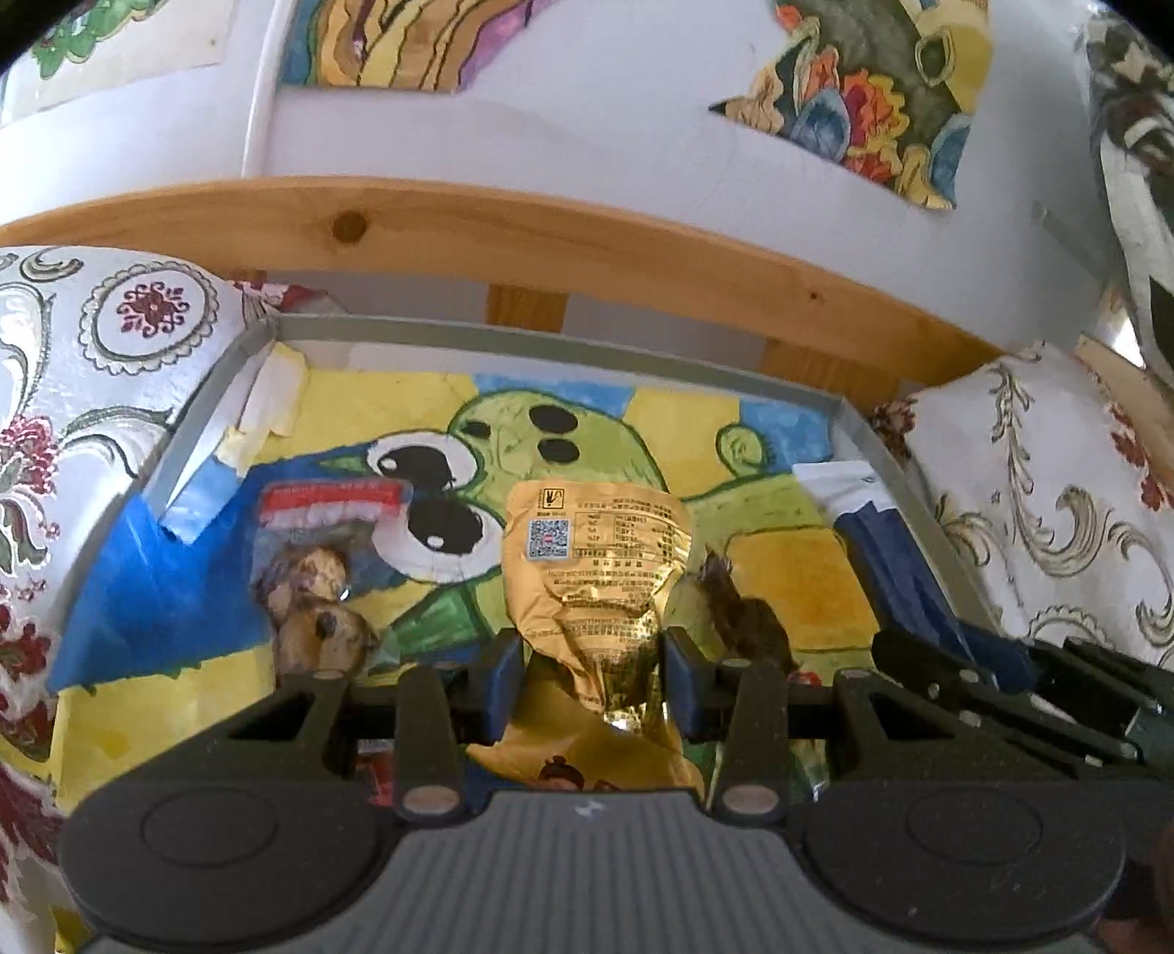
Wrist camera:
**Check whether the width of the gold packet at x=593, y=558 is under 3 centimetres. True or false?**
False

**Estimate depth: the gold packet at x=593, y=558. I need it in centimeters.**
15.6

